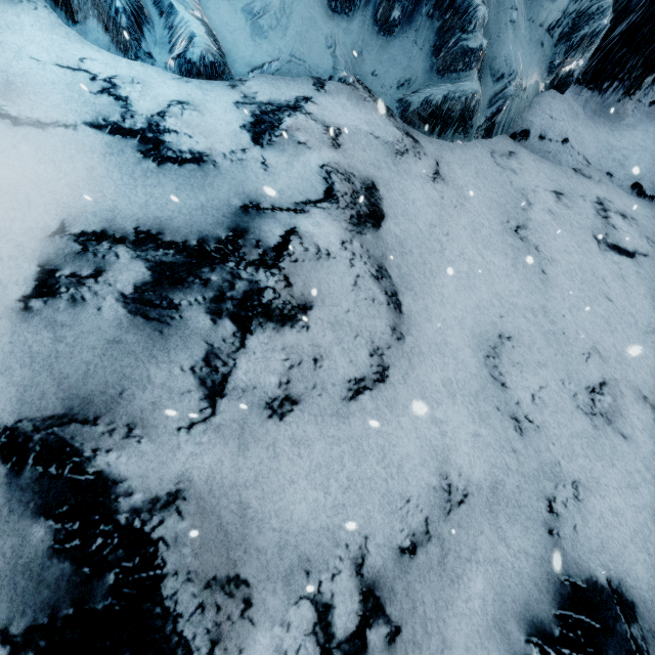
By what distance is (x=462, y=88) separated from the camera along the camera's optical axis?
5.73m

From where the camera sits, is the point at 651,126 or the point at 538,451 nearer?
the point at 538,451

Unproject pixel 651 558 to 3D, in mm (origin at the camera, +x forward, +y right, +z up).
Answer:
(3660, 3620, -2579)

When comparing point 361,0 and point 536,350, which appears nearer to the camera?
point 536,350

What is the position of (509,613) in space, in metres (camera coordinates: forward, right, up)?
(3.10, 1.72, -2.70)

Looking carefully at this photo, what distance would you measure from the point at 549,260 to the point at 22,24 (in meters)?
8.31

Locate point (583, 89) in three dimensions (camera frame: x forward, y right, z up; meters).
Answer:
(7.77, 6.08, 5.65)

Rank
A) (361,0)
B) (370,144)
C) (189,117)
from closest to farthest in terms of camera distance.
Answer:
(189,117) → (370,144) → (361,0)

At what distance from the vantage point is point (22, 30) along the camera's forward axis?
417 centimetres

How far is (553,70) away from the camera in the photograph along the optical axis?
692 cm

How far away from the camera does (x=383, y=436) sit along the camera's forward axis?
3.33 m

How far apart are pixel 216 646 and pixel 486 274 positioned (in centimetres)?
518

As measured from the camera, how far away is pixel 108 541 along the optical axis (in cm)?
231

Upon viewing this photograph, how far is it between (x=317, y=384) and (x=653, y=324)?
643 centimetres

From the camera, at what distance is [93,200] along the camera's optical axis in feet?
11.8

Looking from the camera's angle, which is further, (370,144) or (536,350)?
(370,144)

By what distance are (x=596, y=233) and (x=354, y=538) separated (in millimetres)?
7152

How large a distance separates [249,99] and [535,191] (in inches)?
219

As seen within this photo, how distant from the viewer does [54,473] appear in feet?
8.00

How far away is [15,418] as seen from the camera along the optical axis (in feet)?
8.42

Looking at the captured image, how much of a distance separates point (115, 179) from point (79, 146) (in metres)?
0.62

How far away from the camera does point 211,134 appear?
4250mm

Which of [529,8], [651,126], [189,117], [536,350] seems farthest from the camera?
[651,126]
